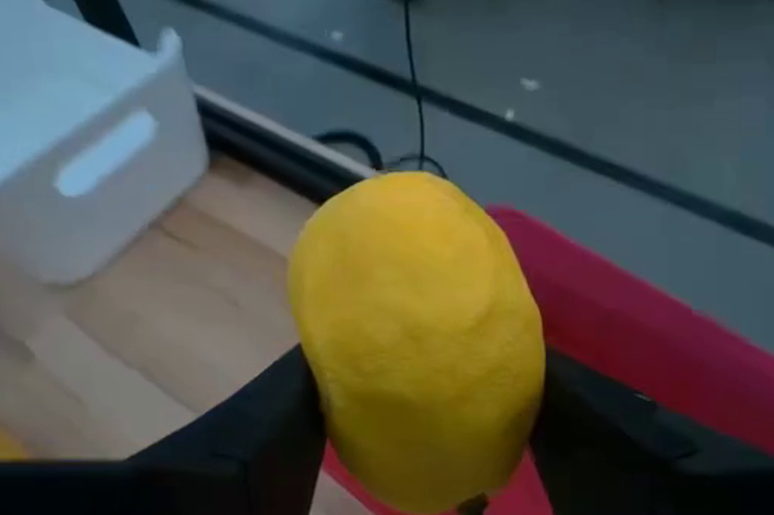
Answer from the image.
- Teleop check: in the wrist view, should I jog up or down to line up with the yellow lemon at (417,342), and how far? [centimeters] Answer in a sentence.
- On the wrist cam picture, the yellow lemon at (417,342) is away from where the fingers aim, vertically, by 1.9 cm up.
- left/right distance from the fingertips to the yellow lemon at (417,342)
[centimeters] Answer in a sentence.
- In the left-right direction, the yellow lemon at (417,342) is displaced from the claw by 0.5 cm to the left.
